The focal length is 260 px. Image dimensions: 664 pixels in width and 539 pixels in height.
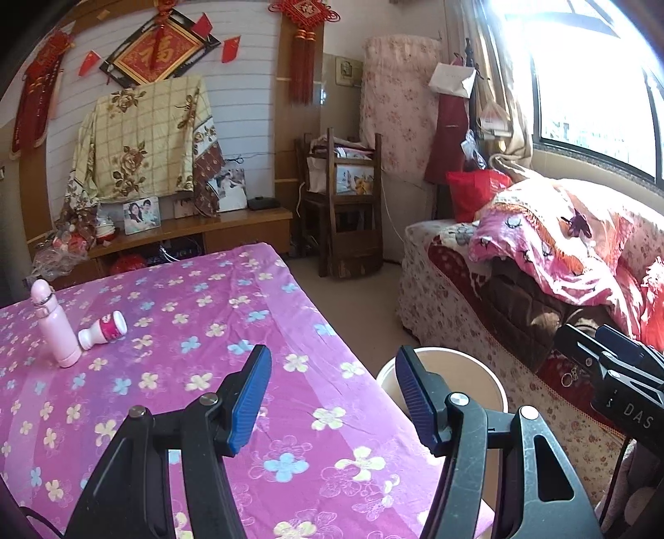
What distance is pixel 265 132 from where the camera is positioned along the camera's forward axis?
147.1 cm

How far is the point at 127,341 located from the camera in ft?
1.17

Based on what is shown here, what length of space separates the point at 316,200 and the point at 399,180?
0.57m

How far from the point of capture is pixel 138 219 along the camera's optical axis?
1188 millimetres

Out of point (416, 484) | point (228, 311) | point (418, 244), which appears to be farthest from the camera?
point (418, 244)

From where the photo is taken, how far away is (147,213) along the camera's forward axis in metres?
1.22

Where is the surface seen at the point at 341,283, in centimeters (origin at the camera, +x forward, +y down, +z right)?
(154.1, -1.0, 5.9)

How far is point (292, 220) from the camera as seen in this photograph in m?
1.78

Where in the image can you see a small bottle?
[104,330]

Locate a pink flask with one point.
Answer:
(54, 328)

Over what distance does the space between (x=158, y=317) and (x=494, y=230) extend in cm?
84.3

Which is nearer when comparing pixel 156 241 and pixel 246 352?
pixel 246 352

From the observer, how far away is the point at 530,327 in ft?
1.59

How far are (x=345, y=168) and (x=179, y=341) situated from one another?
4.318 ft

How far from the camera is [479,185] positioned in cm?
85.1

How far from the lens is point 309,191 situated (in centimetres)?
158.2

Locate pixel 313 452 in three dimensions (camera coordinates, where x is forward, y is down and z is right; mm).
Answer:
(232, 181, -19)

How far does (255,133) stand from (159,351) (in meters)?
1.59
